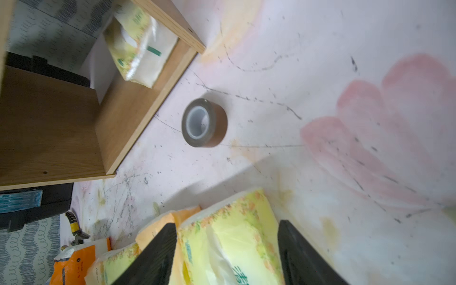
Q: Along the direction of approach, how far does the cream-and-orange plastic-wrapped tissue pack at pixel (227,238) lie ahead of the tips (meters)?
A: 0.023
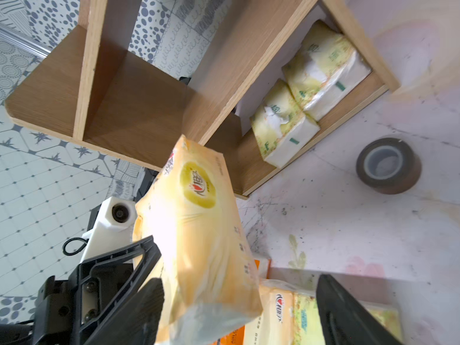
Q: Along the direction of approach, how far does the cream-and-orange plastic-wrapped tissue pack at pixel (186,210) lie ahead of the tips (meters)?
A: 0.030
